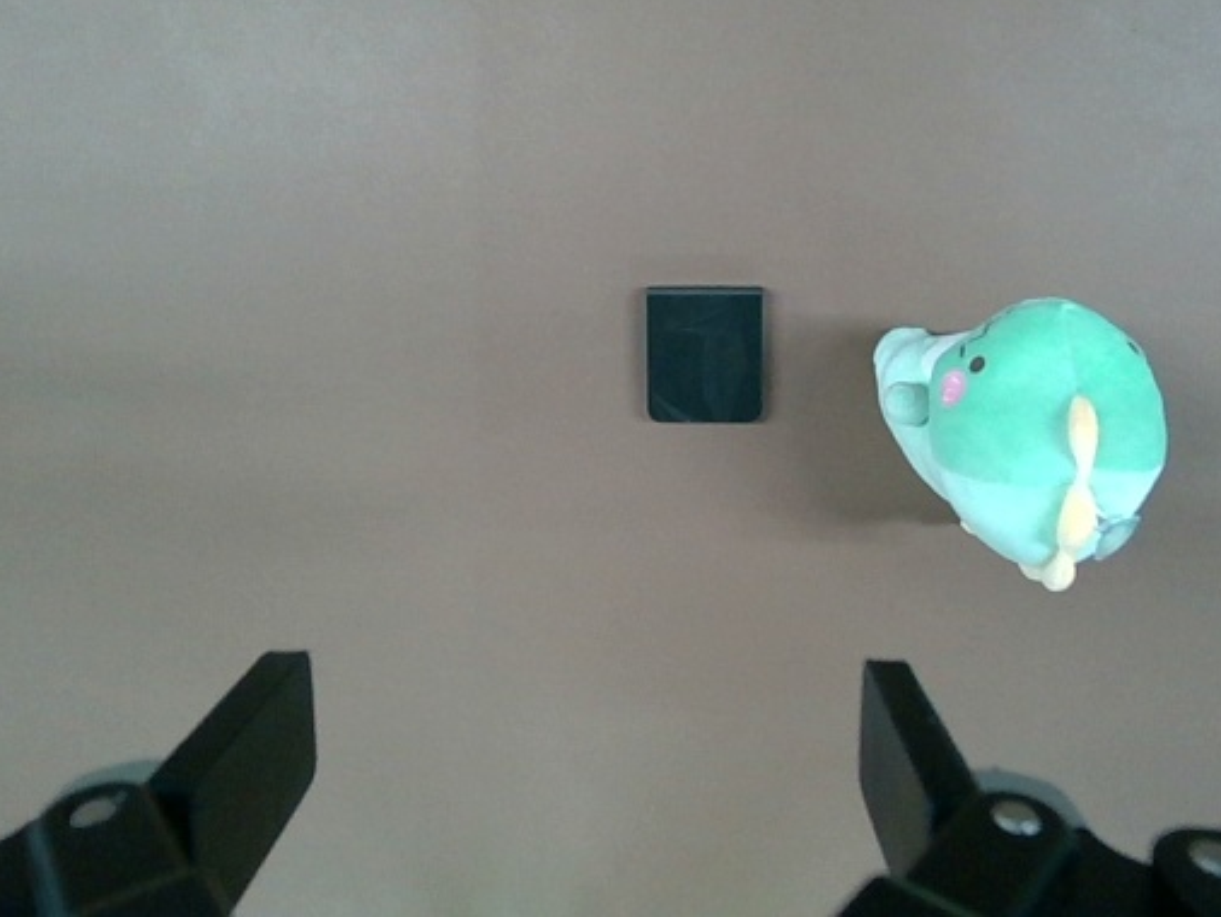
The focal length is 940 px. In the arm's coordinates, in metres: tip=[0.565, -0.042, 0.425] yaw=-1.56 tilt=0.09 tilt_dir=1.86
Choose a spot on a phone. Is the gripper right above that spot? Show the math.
Phone: at (705, 355)
Going straight down, the gripper lands at: (689, 343)
Gap right in the picture: about 0.010 m
Gap up in the picture: about -0.008 m
Picture right, in the arm's axes = (cos(yaw), sin(yaw)) = (cos(-1.56), sin(-1.56)) = (0.011, -1.000)
Picture up, in the arm's axes = (-sin(yaw), cos(yaw)) = (1.000, 0.011)
Move = gap right * picture right + gap up * picture up = 0.010 * (0.011, -1.000) + (-0.008) * (1.000, 0.011) = (-0.008, -0.010) m
Goal = tip + move = (0.565, -0.042) + (-0.008, -0.010) = (0.557, -0.052) m
Distance to move = sqrt((-0.008)^2 + (-0.010)^2) = 0.013 m
Lined up (within 0.02 m)? 0.013 < 0.02, so yes
